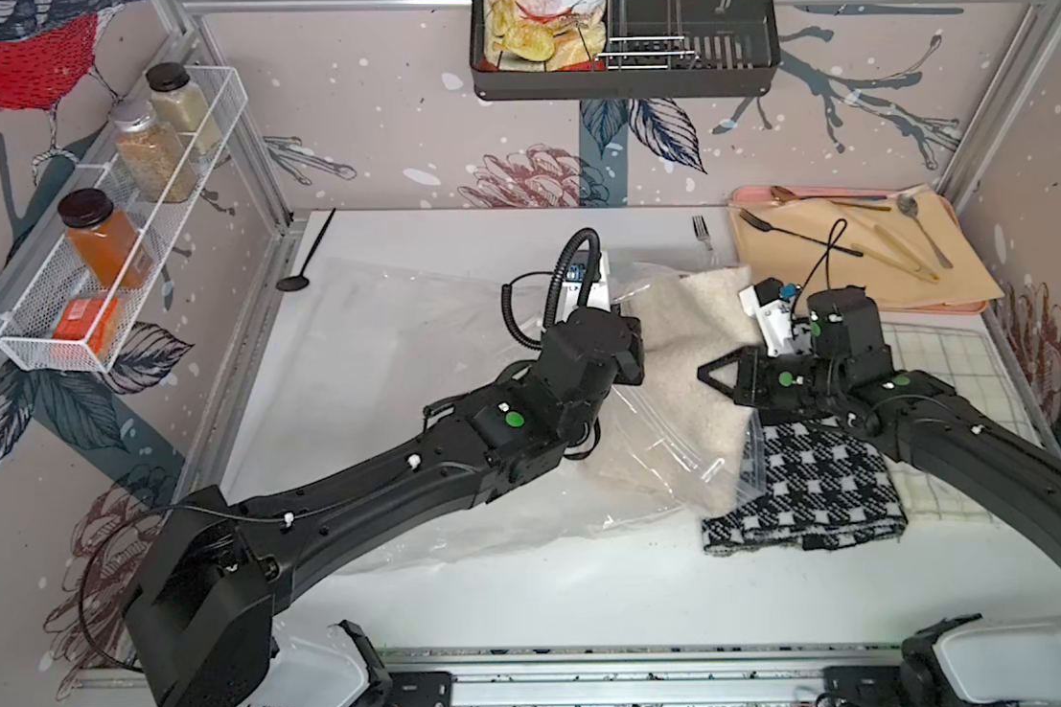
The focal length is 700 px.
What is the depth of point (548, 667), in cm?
79.1
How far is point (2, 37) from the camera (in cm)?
70.8
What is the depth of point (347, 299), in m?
1.105
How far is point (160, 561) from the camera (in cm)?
44.0
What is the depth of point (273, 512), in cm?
45.2
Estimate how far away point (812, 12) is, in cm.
103.5
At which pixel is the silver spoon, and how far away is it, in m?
(909, 205), 1.218 m
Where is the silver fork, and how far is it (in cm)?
(701, 230), 121.2 cm
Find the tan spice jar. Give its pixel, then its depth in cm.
(154, 159), 76.6 cm
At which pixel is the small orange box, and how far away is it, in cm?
(85, 319), 68.4 cm
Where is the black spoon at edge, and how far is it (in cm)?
(299, 283), 113.4 cm
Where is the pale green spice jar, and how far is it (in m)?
(176, 99), 0.819 m
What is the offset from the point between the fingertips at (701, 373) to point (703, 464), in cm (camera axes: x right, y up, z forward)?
-1.5, -8.4, -9.7
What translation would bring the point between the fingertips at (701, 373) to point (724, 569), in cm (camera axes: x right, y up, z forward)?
2.7, -23.9, -0.3
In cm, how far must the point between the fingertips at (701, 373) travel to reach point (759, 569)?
24.7
